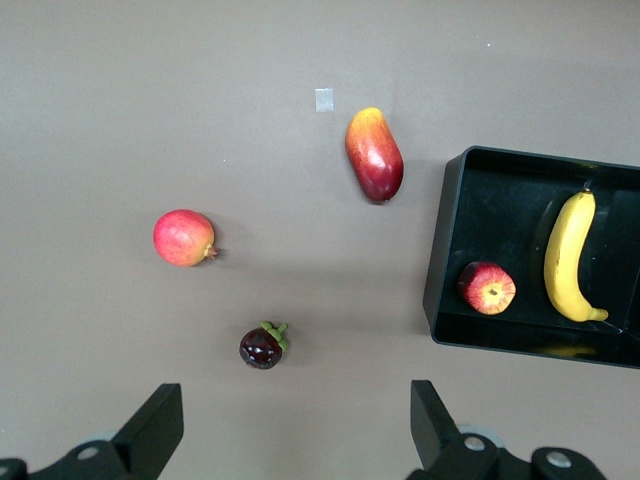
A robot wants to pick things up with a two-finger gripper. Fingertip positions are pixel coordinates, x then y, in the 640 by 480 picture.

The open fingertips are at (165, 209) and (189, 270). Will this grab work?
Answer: Yes

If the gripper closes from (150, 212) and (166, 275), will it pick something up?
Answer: No

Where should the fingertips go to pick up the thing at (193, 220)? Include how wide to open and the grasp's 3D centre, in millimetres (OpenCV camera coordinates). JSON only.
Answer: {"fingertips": [[172, 206], [199, 267]], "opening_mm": 90, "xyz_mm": [-188, -9, 529]}

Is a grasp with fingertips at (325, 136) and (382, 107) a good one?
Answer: No

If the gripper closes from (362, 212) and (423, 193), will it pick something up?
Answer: No

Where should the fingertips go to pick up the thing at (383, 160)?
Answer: [[345, 170], [402, 142]]

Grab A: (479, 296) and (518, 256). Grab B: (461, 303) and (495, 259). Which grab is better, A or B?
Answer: B

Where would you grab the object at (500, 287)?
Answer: [[464, 305], [502, 264]]

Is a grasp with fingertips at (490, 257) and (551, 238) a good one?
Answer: No

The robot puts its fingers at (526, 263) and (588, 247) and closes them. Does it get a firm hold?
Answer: Yes

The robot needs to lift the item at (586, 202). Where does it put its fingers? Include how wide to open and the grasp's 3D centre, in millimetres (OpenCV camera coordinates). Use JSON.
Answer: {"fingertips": [[525, 273], [586, 253]], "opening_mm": 88, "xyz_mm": [330, 27, 545]}

